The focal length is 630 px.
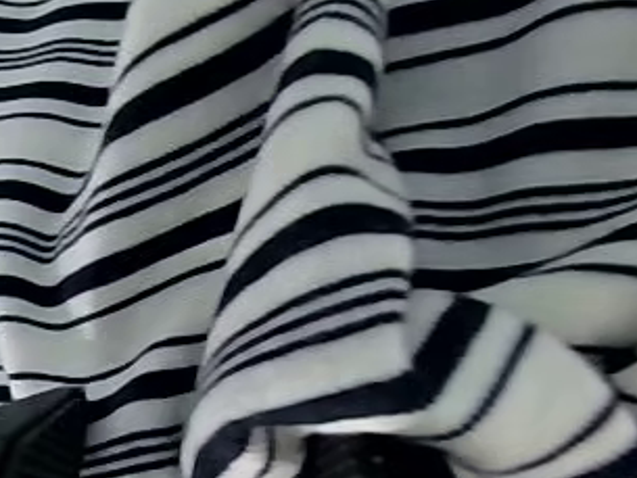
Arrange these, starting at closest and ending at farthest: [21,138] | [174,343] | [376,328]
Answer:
[376,328] < [174,343] < [21,138]

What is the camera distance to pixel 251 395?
72mm

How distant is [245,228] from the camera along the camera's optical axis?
0.08 meters

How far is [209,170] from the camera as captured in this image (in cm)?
10.4

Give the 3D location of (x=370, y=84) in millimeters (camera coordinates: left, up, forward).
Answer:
(-6, 19, 90)

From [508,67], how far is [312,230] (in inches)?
1.72

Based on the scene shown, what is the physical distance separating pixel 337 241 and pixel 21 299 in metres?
0.07

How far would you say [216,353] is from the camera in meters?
0.08

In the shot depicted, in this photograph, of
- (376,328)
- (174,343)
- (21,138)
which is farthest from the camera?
(21,138)

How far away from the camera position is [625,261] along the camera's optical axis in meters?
0.09

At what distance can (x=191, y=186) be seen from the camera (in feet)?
0.34

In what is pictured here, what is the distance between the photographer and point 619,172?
93 mm

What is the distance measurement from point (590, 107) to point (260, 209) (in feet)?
0.15

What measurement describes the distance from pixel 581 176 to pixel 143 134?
6.4 centimetres

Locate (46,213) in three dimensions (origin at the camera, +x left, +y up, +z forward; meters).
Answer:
(0.053, 0.006, 0.123)

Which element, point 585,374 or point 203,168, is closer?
point 585,374

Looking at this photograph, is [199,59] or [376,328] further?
[199,59]

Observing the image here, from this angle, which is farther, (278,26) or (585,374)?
(278,26)

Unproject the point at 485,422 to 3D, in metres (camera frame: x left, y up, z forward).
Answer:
(-0.018, -0.020, 0.069)

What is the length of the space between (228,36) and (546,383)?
6.6 centimetres

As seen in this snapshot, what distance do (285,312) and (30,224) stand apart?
0.07m

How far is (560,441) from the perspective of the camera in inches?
2.81

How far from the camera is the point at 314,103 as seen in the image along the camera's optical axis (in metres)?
0.09
